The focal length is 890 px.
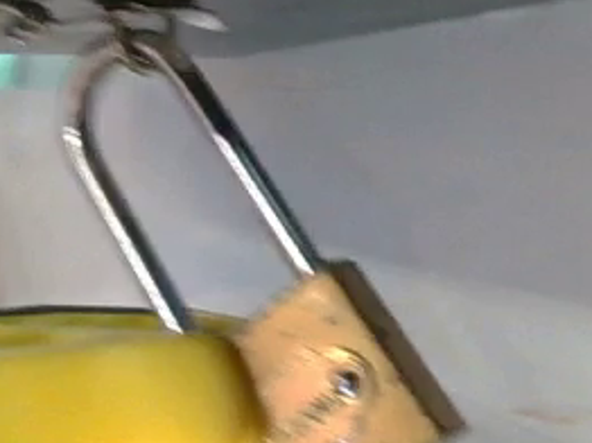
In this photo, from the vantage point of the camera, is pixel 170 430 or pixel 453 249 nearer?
pixel 170 430

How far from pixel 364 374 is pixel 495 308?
0.057m

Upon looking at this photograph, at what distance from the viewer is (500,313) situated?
15.0 centimetres

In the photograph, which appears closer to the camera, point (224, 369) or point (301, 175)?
point (224, 369)

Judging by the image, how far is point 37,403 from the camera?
0.107 meters

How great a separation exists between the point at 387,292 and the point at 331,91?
47mm

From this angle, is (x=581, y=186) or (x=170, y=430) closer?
(x=170, y=430)

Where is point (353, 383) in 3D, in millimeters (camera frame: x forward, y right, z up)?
(101, 7, -19)

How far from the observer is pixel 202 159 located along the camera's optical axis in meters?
0.279

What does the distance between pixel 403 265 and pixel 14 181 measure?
18.77 inches

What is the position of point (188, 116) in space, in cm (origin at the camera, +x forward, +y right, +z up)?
(28.8, -3.2, 3.2)

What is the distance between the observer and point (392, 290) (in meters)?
0.183

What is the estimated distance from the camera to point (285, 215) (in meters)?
0.112

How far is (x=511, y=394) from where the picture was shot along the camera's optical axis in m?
0.148

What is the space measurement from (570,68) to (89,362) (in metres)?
0.079

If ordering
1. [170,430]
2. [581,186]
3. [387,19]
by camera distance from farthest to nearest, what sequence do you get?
[387,19] > [581,186] > [170,430]

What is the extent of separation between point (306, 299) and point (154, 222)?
23.2 cm

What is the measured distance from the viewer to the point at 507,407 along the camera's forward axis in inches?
5.90

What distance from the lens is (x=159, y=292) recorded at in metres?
0.126

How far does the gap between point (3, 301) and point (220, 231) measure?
1.627 feet

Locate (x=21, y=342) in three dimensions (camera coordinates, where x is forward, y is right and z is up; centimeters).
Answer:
(12.5, -3.6, -1.6)

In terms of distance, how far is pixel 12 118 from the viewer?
1.932 ft

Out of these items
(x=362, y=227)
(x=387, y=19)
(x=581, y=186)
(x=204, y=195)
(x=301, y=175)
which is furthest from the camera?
(x=204, y=195)
